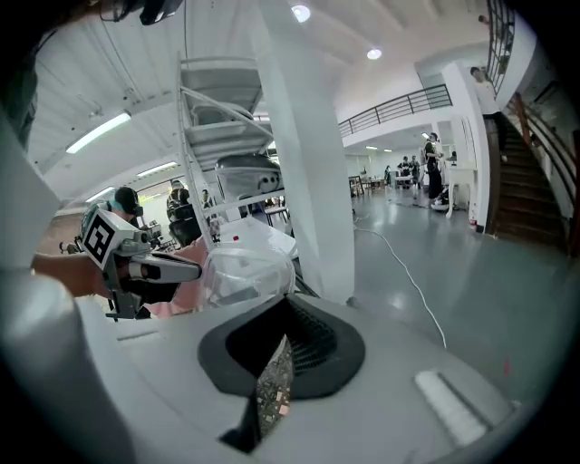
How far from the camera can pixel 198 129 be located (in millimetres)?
541

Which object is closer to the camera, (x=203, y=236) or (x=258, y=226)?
(x=203, y=236)

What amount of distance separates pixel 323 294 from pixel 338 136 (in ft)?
2.58

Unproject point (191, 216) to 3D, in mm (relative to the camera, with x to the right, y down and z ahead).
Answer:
(-1251, -156, 1549)

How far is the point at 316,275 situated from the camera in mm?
671

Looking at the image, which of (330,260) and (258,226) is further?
(258,226)

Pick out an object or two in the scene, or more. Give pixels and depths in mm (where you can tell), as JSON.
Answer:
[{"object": "container", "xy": [244, 267]}, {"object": "cable", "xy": [413, 283]}, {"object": "white pillar", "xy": [308, 163], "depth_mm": 505}]

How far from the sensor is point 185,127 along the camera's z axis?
48.6 centimetres

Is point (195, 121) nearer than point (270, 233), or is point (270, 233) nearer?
point (195, 121)

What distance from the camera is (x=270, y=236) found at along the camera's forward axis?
1331 millimetres

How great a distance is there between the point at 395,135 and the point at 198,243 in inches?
297.54

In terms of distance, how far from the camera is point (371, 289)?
831 millimetres

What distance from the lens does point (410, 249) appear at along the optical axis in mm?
1095

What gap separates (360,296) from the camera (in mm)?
802

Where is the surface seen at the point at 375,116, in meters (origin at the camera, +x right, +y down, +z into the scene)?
(3.728, -4.813, 4.328)

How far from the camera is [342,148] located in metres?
0.57

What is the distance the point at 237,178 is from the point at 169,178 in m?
5.94

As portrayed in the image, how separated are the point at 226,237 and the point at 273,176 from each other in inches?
42.84
